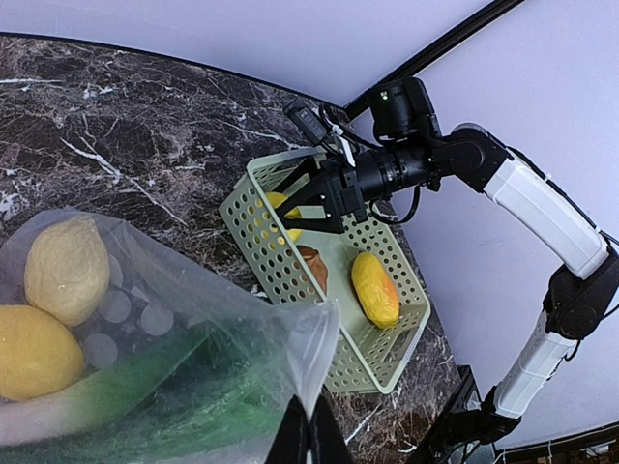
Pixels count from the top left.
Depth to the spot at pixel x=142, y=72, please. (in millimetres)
approx. 385 mm
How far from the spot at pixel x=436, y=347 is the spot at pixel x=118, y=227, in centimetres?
approx. 61.6 cm
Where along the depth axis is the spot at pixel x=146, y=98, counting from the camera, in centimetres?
approx. 37.6 cm
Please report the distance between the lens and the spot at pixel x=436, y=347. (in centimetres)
approx. 62.1 cm
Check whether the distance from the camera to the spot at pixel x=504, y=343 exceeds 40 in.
no
